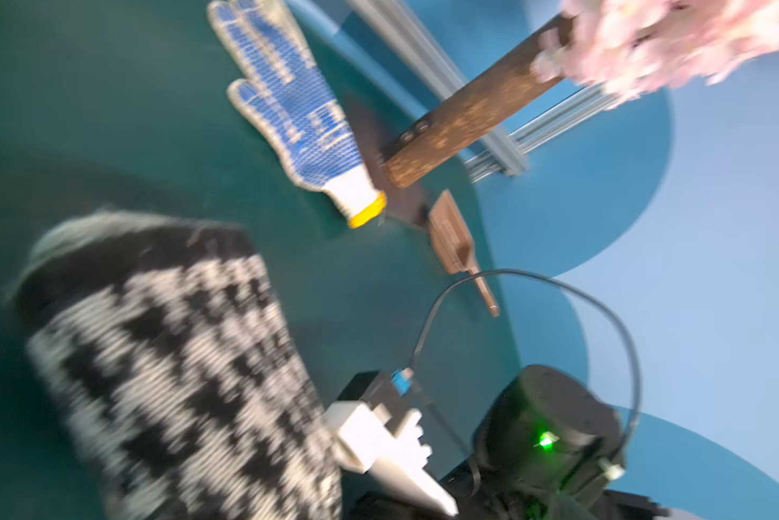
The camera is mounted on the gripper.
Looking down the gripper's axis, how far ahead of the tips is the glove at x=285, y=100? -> I'd say 28.1 cm.
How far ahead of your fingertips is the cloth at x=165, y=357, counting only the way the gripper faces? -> Approximately 2.8 cm.
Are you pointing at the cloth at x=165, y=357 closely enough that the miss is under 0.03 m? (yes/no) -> No
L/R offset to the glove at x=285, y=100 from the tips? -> I'd say 7.0 cm left.
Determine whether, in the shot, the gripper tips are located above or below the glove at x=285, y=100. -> The gripper tips appear below the glove at x=285, y=100 in the shot.
